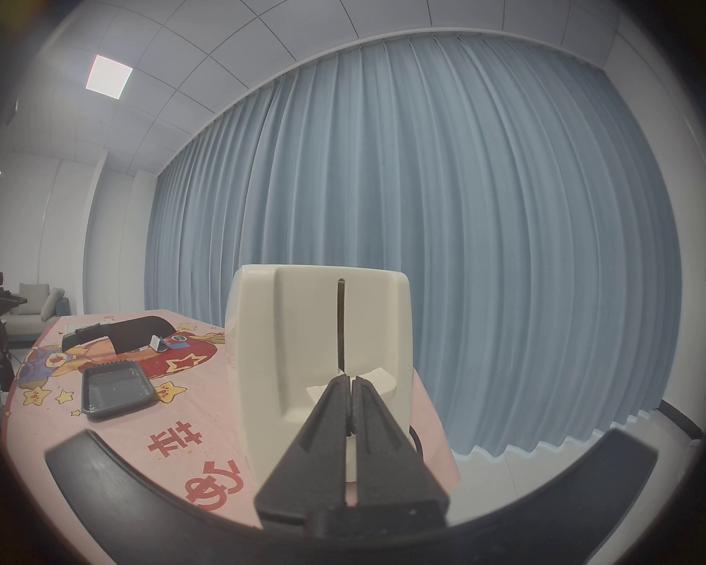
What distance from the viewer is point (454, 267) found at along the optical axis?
0.780 meters

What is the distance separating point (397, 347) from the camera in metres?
0.124

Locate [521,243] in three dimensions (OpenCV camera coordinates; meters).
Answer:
(0.746, -0.171, 0.666)

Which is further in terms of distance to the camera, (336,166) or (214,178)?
(214,178)

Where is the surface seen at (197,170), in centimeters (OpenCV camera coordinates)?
(-170.4, -121.8, 154.2)

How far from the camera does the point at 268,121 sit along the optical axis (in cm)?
111.7

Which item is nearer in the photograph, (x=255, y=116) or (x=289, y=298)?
(x=289, y=298)

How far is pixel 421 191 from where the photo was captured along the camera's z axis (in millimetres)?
828

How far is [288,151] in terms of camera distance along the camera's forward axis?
1.075 m

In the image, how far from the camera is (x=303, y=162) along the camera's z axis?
1.008m

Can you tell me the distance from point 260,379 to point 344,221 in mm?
926

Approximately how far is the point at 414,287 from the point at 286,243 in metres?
0.744

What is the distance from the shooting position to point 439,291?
0.804 m

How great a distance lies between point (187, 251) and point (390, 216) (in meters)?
1.929

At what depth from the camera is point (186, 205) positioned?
1579 mm

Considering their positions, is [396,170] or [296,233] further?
[296,233]

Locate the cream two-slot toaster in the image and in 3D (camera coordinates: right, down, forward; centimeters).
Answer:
[295, 331], at (-3.0, 2.6, 9.4)

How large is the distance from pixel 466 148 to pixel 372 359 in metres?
1.076
